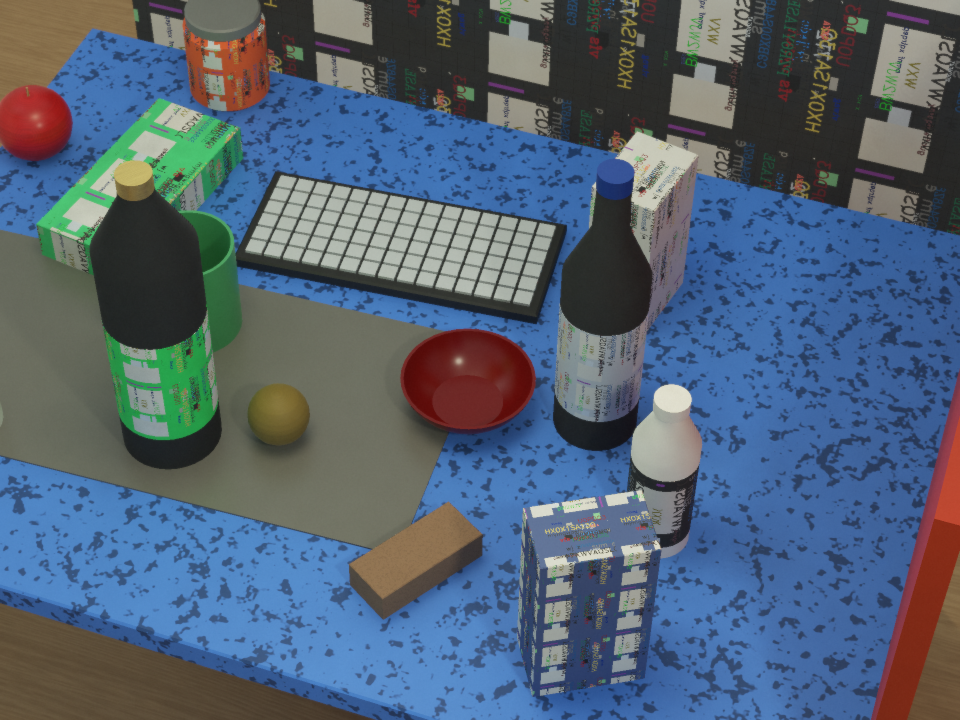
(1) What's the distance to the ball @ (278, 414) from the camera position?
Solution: 5.8 ft.
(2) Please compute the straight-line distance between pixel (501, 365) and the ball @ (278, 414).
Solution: 0.7 ft.
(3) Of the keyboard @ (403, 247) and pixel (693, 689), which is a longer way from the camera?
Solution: The keyboard @ (403, 247).
